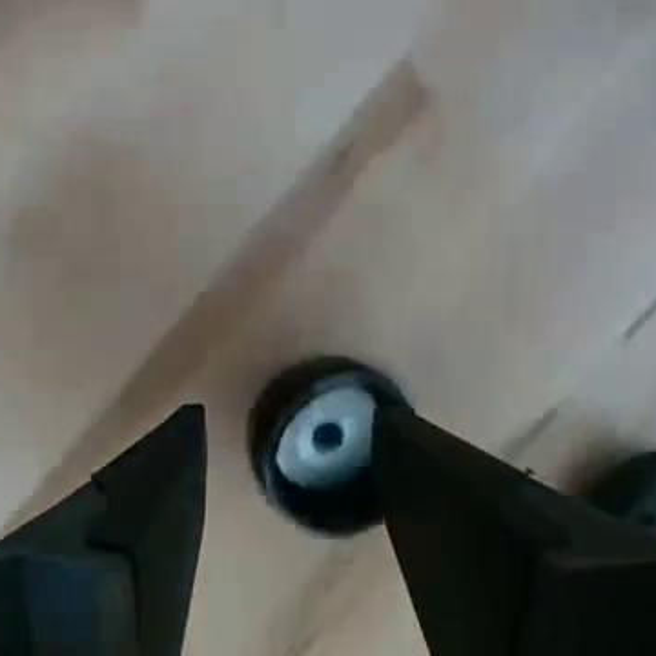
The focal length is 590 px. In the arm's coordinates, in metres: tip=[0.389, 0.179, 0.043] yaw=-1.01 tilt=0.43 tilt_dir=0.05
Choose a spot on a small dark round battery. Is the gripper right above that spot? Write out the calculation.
Small dark round battery: pixel (327, 443)
Going straight down, the gripper lands at: (277, 426)
Offset right in the image ≈ 0.010 m
Offset up in the image ≈ -0.004 m
Image right, in the arm's axes = (cos(yaw), sin(yaw)) = (cos(-1.01), sin(-1.01)) = (0.532, -0.847)
Image up, in the arm's axes = (-sin(yaw), cos(yaw)) = (0.847, 0.532)
Move = offset right × image right + offset up × image up = 0.010 × (0.532, -0.847) + (-0.004) × (0.847, 0.532) = (0.002, -0.011) m
Goal = tip + move = (0.389, 0.179) + (0.002, -0.011) = (0.391, 0.168) m
Distance to move = √(0.002² + (-0.011)²) = 0.011 m
Lined up (within 0.02 m)? 0.011 < 0.02, so yes
